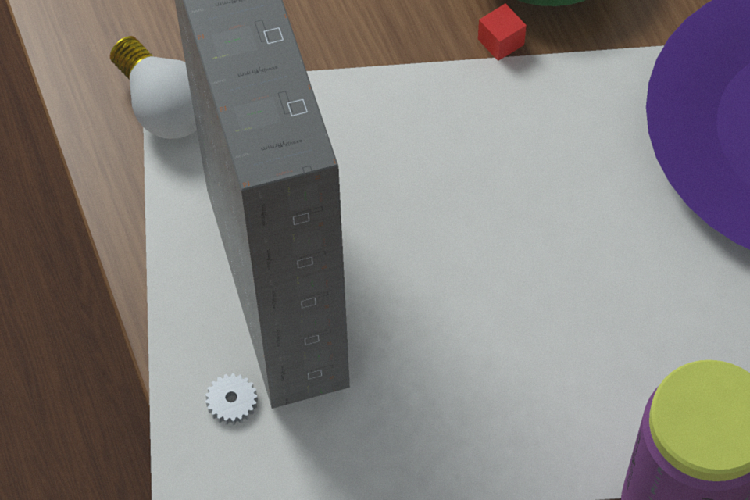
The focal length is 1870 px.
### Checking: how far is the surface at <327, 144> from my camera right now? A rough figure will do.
3 ft

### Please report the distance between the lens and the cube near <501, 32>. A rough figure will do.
5 ft

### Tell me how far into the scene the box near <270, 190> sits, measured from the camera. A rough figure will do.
3 ft

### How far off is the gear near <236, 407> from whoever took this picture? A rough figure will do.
4 ft

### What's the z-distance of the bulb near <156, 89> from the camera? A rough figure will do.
4 ft

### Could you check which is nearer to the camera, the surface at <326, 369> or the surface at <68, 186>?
The surface at <326, 369>

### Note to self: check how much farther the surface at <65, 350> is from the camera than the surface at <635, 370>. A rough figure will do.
3 ft

